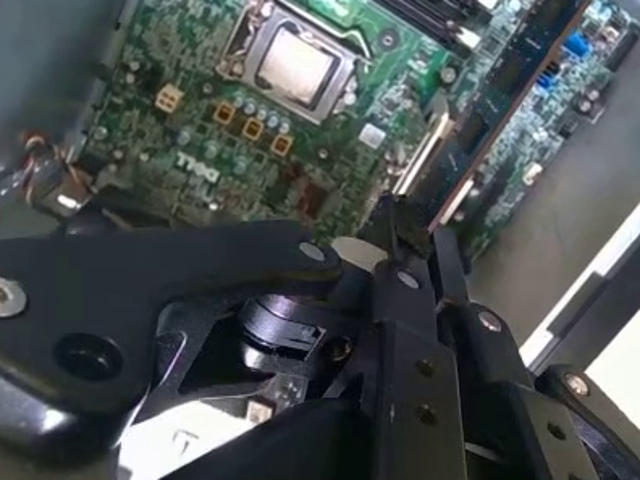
> From the camera, how far is the spot at pixel <70, 183>? Report lengths in cm.
around 36.5 cm
> Point to the motherboard, then give the depth in cm.
<199, 125>, 38.6 cm
> I want to know how far the spot at pixel <309, 34> is from the camera. Report lengths in cm.
around 35.4 cm
